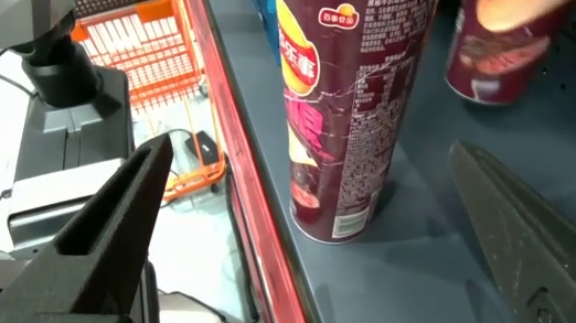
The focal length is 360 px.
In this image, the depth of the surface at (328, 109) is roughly 6.2 in.
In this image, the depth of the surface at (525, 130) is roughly 13.2 in.
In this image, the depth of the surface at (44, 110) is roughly 20.3 in.
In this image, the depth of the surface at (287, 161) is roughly 13.1 in.
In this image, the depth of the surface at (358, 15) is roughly 4.7 in.
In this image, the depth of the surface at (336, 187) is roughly 8.1 in.
